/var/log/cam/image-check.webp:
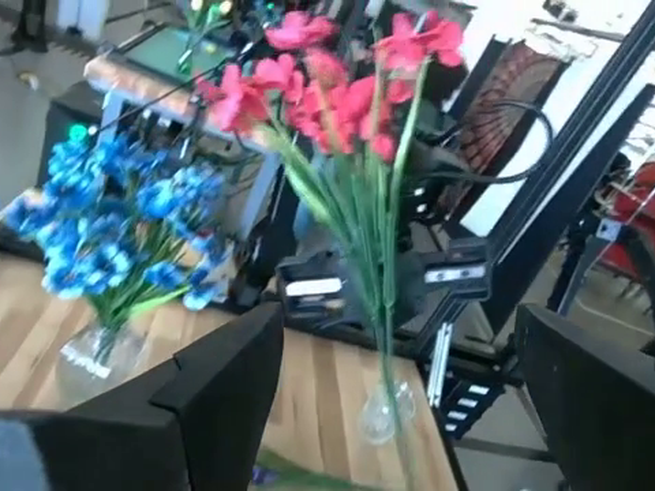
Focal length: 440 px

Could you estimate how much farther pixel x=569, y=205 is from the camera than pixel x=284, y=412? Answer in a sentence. Pixel x=569, y=205 sits 179.1 cm further back.
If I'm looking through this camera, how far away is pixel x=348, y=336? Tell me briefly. 83.4 cm from the camera.
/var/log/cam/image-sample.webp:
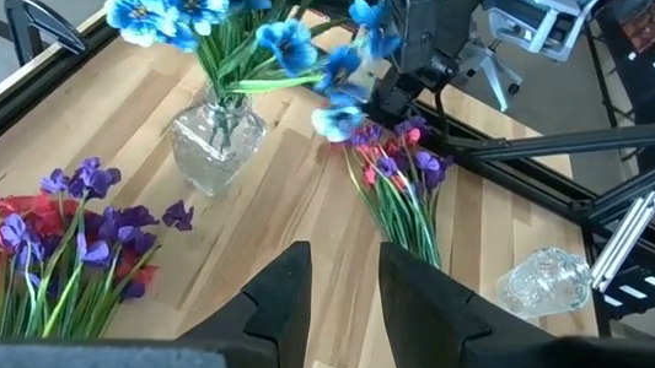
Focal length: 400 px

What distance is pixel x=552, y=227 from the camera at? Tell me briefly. Around 60.1 cm.
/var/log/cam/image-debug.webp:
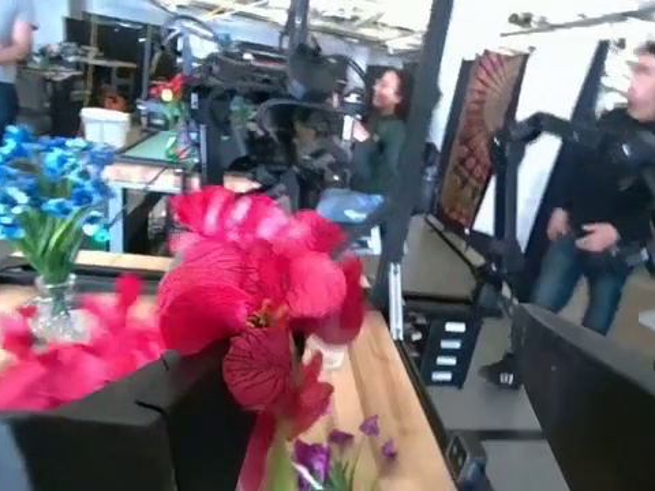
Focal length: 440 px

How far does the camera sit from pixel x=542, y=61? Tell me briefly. Approximately 282.1 cm.
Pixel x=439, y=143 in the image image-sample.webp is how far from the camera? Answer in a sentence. Its depth is about 58.1 cm.
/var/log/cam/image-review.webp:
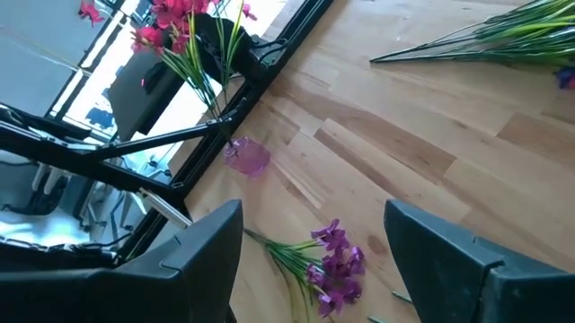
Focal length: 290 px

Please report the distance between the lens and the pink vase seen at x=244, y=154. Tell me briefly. Maybe 54.4 cm.
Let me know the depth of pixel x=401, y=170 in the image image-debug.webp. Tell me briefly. Around 81.8 cm.
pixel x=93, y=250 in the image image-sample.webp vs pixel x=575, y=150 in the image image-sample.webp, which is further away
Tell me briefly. Pixel x=575, y=150 in the image image-sample.webp, by depth.
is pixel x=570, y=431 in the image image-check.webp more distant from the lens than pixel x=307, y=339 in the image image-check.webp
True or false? False
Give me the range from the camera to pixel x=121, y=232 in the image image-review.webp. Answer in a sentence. Pixel x=121, y=232 in the image image-review.webp sits about 269.7 cm away.
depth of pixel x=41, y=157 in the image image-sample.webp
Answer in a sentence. Its depth is about 37.6 cm.
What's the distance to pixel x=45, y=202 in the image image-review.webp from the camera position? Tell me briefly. Maybe 279.7 cm.
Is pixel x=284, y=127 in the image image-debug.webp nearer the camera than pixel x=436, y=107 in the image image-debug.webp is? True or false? True
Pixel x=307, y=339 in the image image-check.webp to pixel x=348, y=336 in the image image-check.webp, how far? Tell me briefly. 8.2 cm
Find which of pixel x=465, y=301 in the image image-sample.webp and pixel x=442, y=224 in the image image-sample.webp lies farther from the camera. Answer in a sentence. Pixel x=442, y=224 in the image image-sample.webp is more distant.
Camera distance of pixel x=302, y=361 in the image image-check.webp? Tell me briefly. Roughly 74.9 cm from the viewpoint.
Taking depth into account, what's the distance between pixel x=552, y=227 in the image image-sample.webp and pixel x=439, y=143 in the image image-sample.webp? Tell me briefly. Estimated: 21.5 cm.
